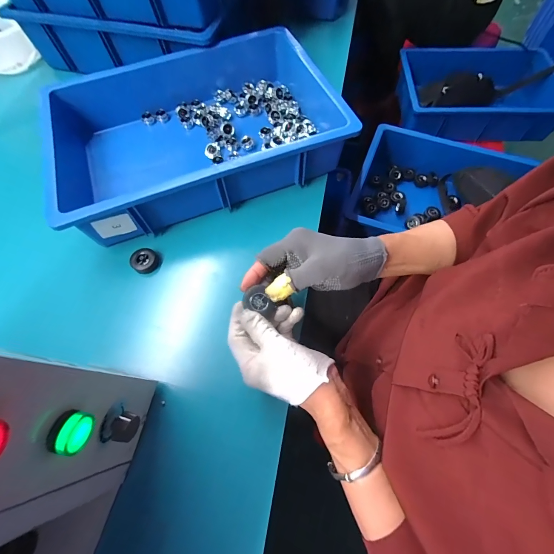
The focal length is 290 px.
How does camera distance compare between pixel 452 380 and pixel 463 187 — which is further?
pixel 463 187

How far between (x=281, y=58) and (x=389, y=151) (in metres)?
0.36

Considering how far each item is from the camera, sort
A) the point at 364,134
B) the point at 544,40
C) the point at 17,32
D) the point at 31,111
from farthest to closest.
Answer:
the point at 544,40 → the point at 364,134 → the point at 17,32 → the point at 31,111

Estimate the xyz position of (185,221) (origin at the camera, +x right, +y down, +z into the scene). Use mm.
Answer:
(-150, -91, 477)

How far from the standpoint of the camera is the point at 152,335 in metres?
0.46

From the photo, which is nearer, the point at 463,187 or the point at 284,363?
the point at 284,363

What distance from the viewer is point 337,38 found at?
27.31 inches

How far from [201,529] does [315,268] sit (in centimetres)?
34.7

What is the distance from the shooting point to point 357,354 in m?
0.41

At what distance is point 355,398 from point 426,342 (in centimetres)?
13.0

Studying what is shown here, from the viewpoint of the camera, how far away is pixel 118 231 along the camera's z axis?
43.2 centimetres

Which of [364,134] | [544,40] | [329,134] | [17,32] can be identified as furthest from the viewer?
[544,40]

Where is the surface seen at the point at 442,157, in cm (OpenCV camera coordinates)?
(41.2, -29.8, 72.5)

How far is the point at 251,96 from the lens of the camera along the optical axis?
55.9 cm

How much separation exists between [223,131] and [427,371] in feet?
1.61

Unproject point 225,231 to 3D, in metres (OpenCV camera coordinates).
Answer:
(-0.093, -0.083, 0.531)

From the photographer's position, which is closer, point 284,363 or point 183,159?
point 284,363

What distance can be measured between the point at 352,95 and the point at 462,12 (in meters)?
0.35

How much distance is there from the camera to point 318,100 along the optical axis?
54.3 centimetres

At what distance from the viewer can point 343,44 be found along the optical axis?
2.271ft

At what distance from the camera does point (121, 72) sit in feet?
1.67

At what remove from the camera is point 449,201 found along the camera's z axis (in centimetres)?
73.5

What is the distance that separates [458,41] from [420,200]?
62.0 centimetres
